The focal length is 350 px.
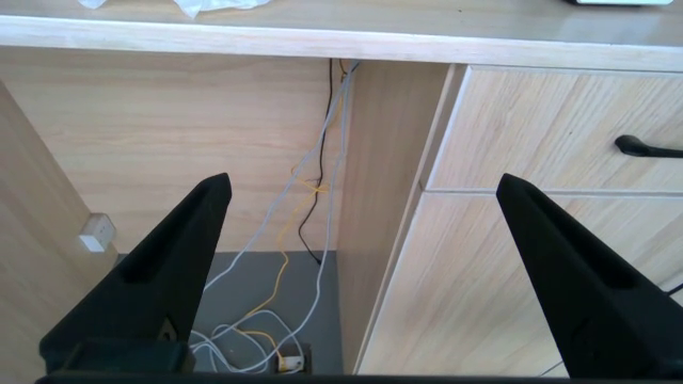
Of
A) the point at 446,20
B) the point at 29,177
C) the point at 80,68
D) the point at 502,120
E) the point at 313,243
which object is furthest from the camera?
the point at 313,243

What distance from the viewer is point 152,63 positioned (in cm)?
71.7

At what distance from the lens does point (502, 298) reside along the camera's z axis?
0.534 m

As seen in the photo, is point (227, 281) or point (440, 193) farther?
point (227, 281)

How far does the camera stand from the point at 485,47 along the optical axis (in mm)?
242

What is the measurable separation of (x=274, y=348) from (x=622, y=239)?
0.856 m

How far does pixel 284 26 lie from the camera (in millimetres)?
235

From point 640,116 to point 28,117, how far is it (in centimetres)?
109.0

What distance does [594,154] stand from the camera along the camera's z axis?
0.337 meters

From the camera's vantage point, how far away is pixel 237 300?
1080mm

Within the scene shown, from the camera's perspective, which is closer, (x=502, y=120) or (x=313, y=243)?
(x=502, y=120)

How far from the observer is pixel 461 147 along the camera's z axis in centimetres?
31.7

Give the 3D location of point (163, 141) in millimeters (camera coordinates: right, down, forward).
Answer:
(-428, -158, 859)

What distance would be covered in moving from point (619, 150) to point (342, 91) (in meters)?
0.518

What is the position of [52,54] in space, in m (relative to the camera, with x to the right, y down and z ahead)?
(-0.575, -0.306, 0.706)

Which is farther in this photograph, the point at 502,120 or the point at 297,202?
the point at 297,202

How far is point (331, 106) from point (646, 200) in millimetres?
574

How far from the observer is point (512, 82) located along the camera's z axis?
0.266 m

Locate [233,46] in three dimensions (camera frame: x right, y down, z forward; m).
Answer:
(-0.072, -0.108, 0.237)

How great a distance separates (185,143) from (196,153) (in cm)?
3.7

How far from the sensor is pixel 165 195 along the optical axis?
99.2 centimetres

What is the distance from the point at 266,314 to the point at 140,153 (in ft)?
1.857

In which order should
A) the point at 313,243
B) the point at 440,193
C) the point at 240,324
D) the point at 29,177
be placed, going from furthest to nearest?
the point at 313,243
the point at 240,324
the point at 29,177
the point at 440,193
